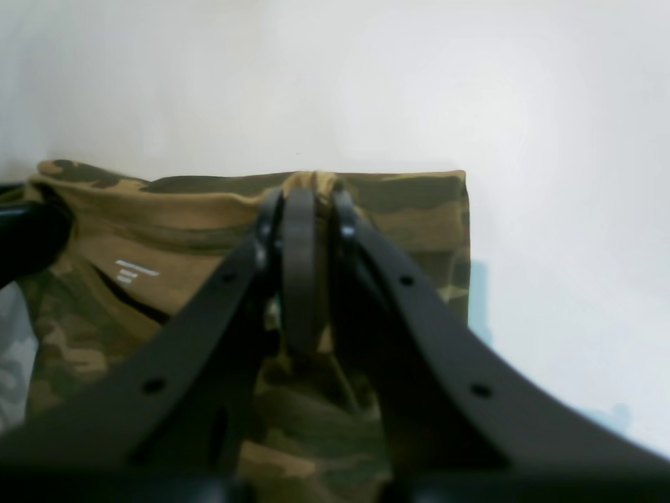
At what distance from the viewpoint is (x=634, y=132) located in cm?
13.9

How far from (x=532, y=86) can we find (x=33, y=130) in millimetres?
278

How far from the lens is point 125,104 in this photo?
0.21 m

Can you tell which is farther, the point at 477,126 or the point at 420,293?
the point at 477,126

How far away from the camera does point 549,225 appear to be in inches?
5.96

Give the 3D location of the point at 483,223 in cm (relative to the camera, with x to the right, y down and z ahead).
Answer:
(6.0, -1.1, 15.8)

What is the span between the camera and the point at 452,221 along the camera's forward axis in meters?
0.15

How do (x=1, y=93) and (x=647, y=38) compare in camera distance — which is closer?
(x=647, y=38)

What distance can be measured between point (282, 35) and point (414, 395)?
0.17m

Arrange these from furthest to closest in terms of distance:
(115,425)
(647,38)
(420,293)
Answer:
1. (647,38)
2. (420,293)
3. (115,425)

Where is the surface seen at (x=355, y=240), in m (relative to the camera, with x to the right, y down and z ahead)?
(0.005, -0.003, 0.095)

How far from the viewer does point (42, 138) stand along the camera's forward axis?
230mm

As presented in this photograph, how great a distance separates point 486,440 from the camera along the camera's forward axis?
0.159 feet

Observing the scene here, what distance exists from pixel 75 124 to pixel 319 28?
15.8 centimetres

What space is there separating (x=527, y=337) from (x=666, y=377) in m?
0.05

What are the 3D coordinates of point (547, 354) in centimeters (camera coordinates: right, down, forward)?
(8.5, 4.1, 15.7)

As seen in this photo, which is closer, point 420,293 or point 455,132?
point 420,293

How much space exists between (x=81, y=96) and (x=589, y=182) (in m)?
0.26

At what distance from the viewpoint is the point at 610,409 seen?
0.15m

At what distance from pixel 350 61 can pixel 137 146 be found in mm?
126

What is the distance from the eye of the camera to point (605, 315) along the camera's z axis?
0.15 meters

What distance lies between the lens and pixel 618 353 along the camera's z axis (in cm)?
15.0

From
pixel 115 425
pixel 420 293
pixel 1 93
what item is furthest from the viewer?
pixel 1 93
